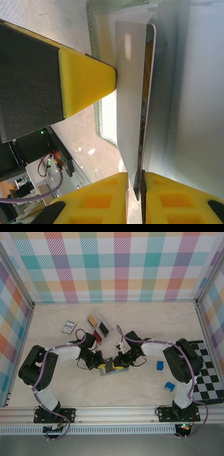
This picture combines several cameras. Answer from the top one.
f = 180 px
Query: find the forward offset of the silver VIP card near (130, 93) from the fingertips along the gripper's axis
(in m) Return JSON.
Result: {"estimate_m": 0.027}
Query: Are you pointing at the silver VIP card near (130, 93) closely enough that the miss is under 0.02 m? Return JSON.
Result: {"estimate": false}
